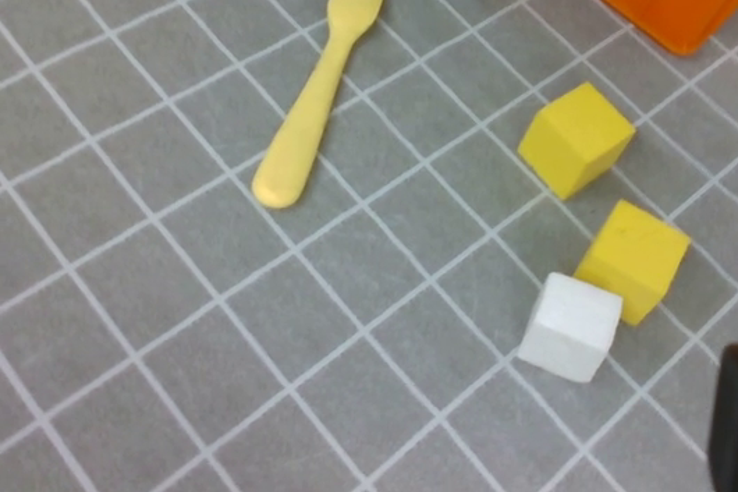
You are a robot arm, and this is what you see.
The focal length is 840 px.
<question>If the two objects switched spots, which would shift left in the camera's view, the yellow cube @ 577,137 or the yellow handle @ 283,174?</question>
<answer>the yellow cube</answer>
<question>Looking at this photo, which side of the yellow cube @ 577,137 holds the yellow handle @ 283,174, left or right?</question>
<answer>left</answer>
